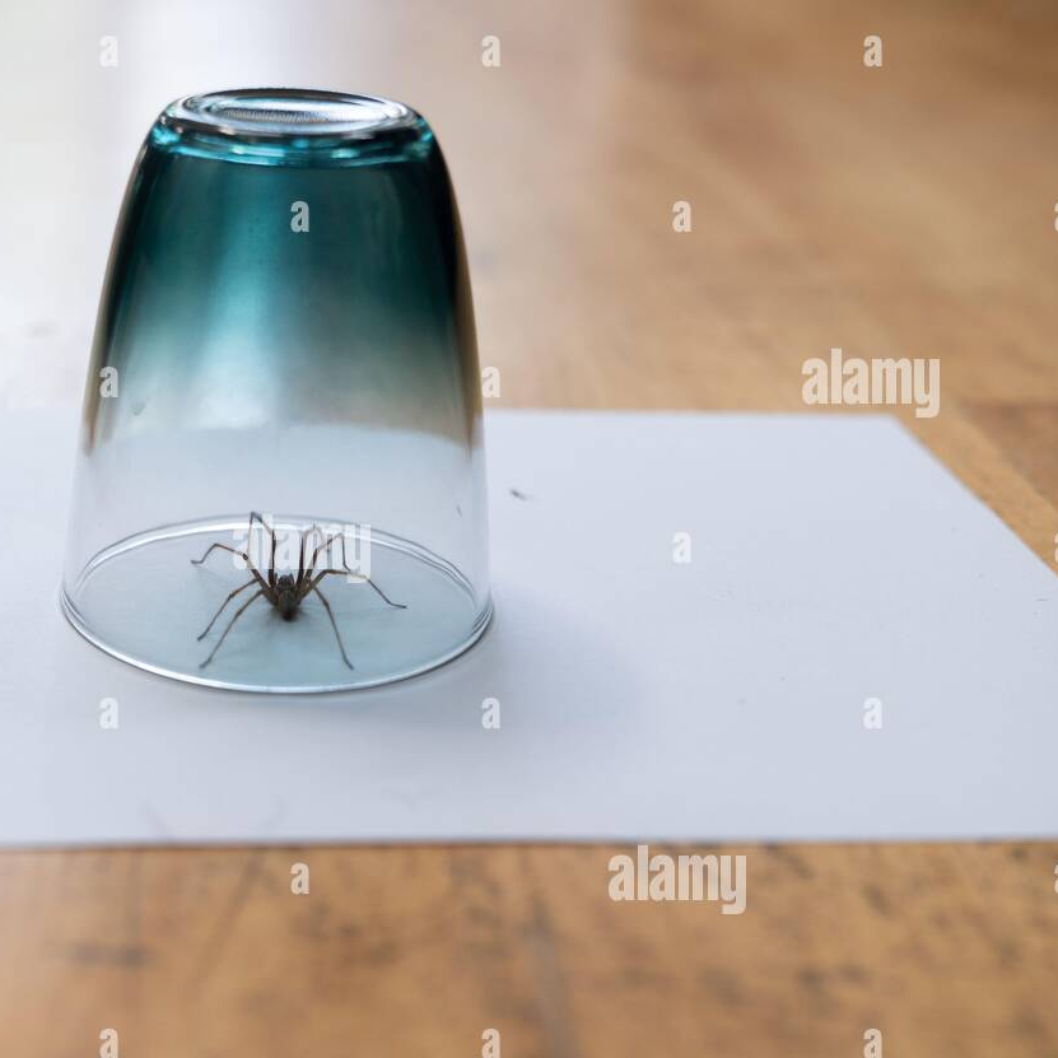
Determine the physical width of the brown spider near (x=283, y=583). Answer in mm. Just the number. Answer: 35
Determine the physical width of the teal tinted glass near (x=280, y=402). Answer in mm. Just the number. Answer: 76
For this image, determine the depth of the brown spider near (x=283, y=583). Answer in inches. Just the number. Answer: 21.5
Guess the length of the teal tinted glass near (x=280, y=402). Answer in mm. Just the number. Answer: 116
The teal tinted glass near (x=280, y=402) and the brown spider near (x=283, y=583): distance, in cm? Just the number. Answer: 3.9
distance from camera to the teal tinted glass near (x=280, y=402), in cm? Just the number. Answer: 56.2
